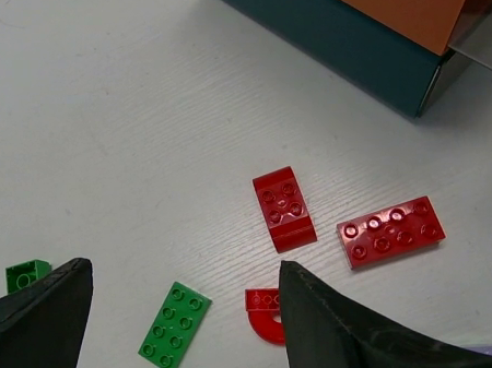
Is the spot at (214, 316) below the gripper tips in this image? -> yes
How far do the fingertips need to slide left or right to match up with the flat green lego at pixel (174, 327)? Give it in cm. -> 1.4 cm to the left
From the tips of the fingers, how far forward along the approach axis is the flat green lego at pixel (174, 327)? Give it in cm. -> 6.5 cm
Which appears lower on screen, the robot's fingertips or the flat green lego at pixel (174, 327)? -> the flat green lego at pixel (174, 327)
